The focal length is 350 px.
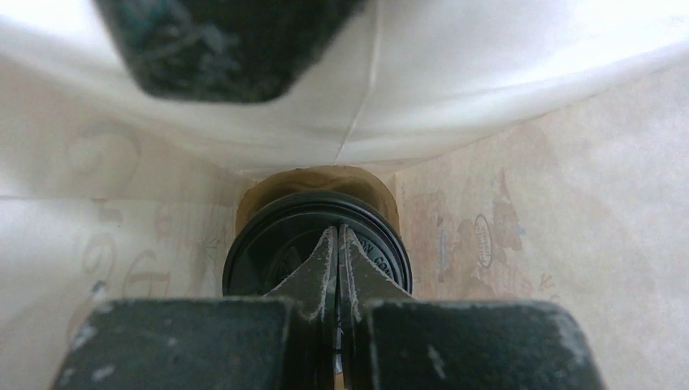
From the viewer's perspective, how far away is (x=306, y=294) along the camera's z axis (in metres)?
0.079

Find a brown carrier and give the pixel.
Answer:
[317,180]

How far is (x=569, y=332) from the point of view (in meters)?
0.032

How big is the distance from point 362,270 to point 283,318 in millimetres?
63

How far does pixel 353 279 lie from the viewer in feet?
0.292

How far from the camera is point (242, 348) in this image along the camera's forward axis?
0.102 feet

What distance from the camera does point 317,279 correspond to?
90 mm

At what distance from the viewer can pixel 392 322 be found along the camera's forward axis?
32mm

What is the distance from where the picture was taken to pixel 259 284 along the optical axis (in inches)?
6.78

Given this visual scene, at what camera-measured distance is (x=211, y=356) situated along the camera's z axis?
0.101 ft

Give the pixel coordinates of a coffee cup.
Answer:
[268, 236]

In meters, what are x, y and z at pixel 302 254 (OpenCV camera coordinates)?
(-0.020, 0.029, 0.172)

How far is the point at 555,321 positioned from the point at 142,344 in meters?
0.038

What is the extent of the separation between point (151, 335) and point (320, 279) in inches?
2.35

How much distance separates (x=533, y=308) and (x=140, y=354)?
0.036 m

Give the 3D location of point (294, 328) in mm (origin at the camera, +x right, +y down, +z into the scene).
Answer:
(-5, 14, 37)
